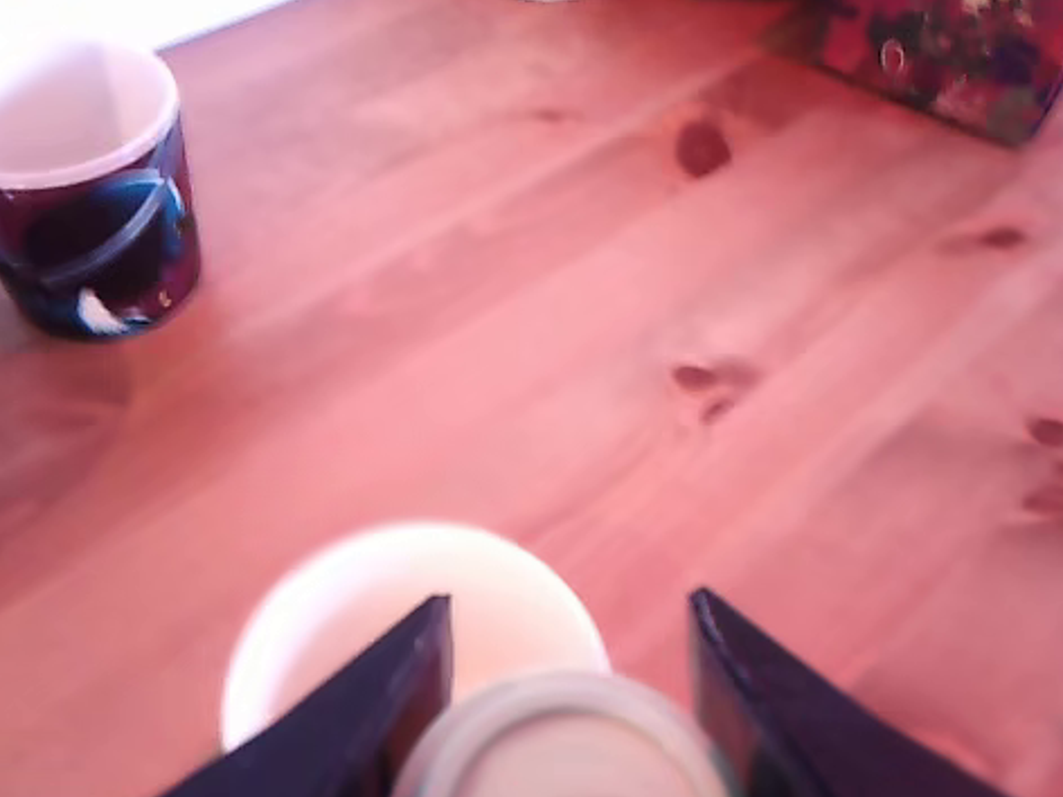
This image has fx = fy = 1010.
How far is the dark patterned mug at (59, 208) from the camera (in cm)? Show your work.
Physical span ≈ 10.1 cm
Edges: (36, 44), (78, 336)
Span in pixels = √((78 - 36)² + (336 - 44)²) = 295 px
Depth = focal length × physical span / span in pixels = 1010 × 10.1 / 295 = 34.6 cm
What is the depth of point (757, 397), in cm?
37.7
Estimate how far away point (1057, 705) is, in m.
0.306
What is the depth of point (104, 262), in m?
0.344
